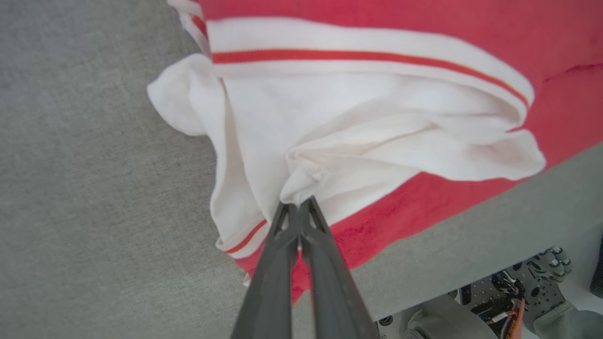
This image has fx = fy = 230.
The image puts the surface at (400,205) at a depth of 0.134 metres.
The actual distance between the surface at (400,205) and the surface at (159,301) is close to 0.148 metres.
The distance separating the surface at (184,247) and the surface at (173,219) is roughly 0.017 metres.
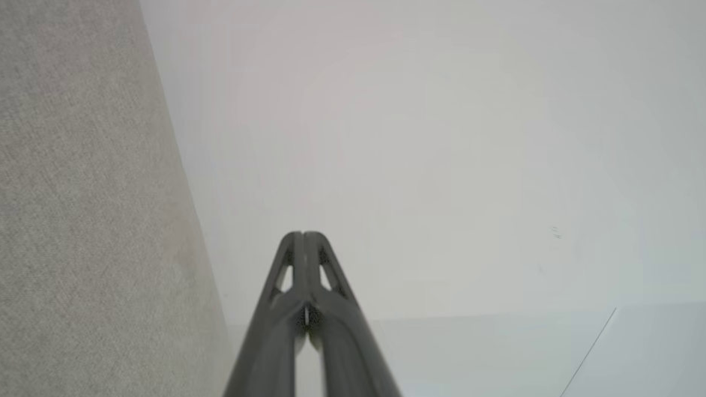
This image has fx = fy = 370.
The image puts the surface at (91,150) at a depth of 0.215 metres.
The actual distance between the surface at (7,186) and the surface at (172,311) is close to 0.208 metres.
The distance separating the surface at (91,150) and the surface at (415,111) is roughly 0.455 metres.
